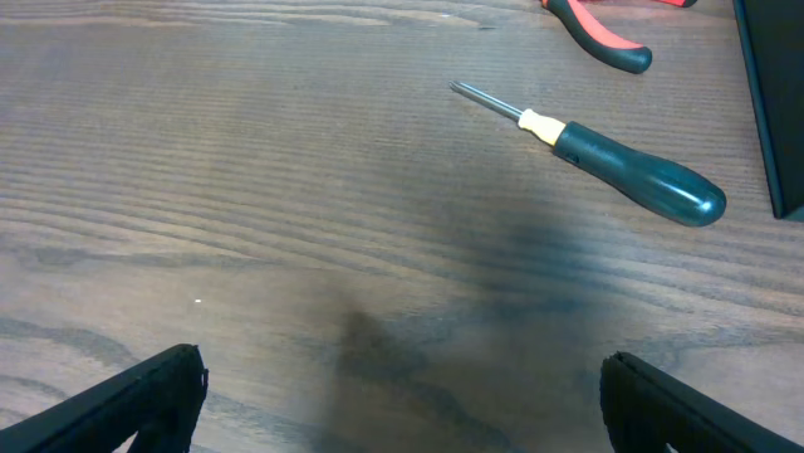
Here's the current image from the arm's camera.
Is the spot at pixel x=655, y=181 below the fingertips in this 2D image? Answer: No
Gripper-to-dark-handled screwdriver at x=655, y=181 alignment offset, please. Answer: Right 11.2 centimetres / up 1.1 centimetres
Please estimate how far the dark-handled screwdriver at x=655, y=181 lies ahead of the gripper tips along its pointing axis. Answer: 10.1 centimetres
